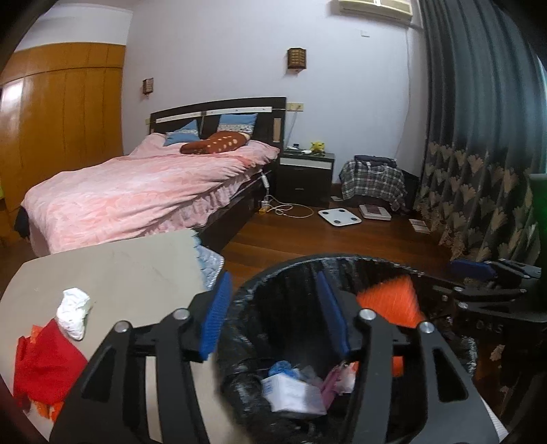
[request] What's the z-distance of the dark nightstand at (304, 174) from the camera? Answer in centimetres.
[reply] 182.4cm
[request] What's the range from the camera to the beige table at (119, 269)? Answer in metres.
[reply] 0.309m
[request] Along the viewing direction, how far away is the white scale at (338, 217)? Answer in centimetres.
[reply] 172.6cm
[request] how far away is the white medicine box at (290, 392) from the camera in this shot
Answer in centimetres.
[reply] 20.4cm
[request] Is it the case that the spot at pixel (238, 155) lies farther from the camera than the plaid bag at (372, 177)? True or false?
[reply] false
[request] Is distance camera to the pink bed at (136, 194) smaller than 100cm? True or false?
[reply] true
